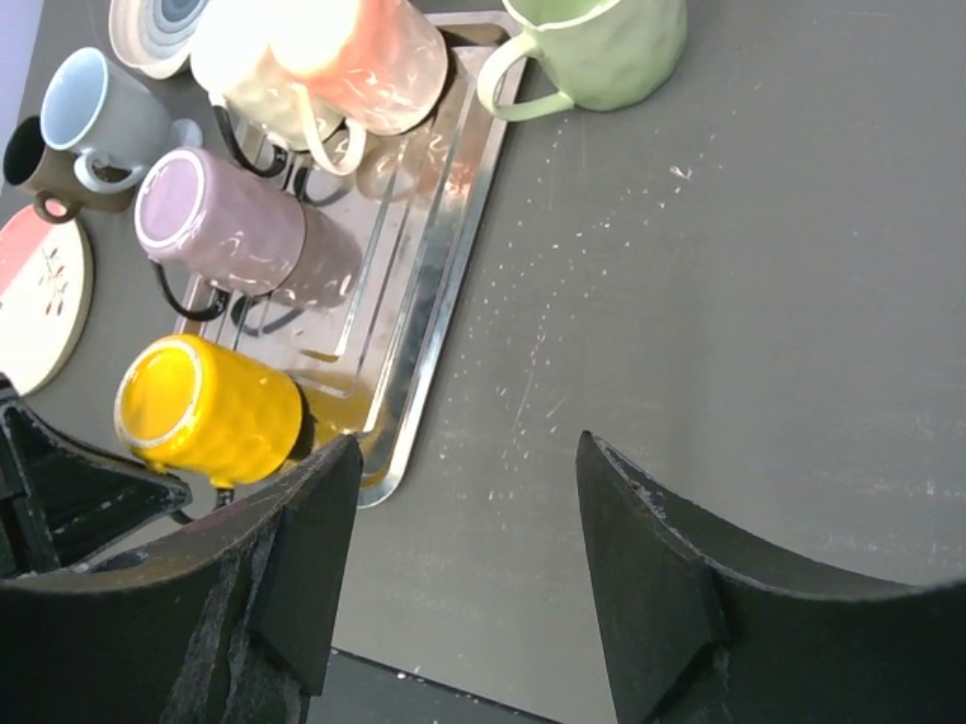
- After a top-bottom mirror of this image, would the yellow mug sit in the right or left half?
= left
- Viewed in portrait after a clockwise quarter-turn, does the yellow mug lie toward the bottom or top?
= top
